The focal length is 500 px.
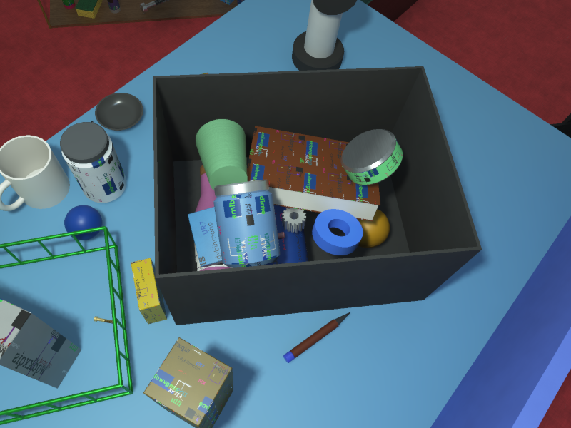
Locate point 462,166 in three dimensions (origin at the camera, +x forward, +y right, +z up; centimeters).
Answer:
(94.8, 33.5, 9.0)

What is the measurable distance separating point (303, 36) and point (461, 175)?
418 mm

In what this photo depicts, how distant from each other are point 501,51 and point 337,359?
70.25 inches

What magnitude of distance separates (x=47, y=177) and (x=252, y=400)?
1.520ft

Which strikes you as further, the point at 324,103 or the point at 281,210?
the point at 324,103

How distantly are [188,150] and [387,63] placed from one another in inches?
18.54

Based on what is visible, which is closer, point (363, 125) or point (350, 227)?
point (350, 227)

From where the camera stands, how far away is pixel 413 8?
214.7 centimetres

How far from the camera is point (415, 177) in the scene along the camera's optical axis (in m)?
0.805

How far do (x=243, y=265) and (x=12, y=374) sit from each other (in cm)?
38.9

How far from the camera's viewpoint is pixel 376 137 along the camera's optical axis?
71.9 cm

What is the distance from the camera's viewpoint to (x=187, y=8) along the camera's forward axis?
2014mm

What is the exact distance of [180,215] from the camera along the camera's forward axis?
0.848m

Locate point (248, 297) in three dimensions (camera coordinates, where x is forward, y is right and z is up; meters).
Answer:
(0.687, -0.051, -0.115)

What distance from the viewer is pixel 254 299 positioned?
2.284 feet

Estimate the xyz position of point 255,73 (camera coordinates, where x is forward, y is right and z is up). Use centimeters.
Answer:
(72.1, -4.4, 20.3)

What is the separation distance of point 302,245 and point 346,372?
20.6cm

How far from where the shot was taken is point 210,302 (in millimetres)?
685

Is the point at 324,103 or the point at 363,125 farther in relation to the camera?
the point at 363,125

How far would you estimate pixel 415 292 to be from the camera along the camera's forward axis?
769 mm

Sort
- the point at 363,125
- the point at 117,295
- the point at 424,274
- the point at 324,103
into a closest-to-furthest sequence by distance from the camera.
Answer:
the point at 424,274 → the point at 117,295 → the point at 324,103 → the point at 363,125

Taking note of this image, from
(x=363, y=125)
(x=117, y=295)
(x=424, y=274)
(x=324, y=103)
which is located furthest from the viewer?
(x=363, y=125)

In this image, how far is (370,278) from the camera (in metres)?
0.677
